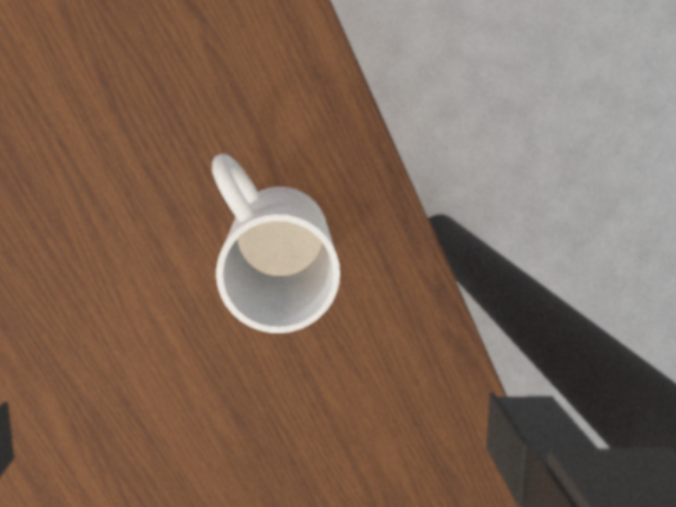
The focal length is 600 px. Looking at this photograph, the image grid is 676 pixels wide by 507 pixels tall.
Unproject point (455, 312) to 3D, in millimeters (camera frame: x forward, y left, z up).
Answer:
(446, -85, -43)

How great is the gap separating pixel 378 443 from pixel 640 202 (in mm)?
1180

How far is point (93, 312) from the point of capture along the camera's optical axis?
42.3 cm

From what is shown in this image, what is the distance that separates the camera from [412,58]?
1.283 meters

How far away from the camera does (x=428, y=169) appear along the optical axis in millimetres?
1347

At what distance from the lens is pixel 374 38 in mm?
1265

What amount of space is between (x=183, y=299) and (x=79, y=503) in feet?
0.598

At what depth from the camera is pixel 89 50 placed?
0.379 metres

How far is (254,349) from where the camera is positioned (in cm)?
44.0

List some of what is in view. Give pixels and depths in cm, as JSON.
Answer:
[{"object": "mug", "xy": [273, 255], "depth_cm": 41.9}]

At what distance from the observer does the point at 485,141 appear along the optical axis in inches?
52.83

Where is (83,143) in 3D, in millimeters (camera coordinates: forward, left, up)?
(393, 170, 74)

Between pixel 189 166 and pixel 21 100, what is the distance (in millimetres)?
116

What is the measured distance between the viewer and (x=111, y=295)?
16.58 inches
